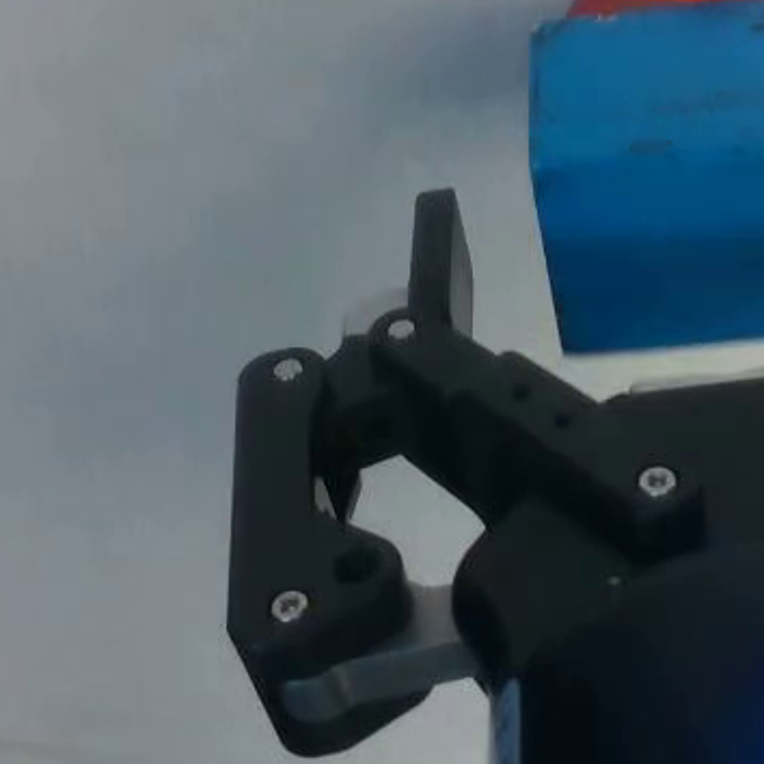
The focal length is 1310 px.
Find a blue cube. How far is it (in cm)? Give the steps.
Position in the image: (670, 121)
Opposite edges: (659, 9), (689, 342)
Span in pixels = √((689 − 659)² + (342 − 9)²) = 334 px
True span ≈ 6.4 cm
Distance from the camera = focal length × true span / span in pixels = 1310 × 6.4 / 334 = 25.1 cm
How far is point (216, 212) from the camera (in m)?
0.36
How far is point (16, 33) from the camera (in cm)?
32.0
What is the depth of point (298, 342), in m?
0.39
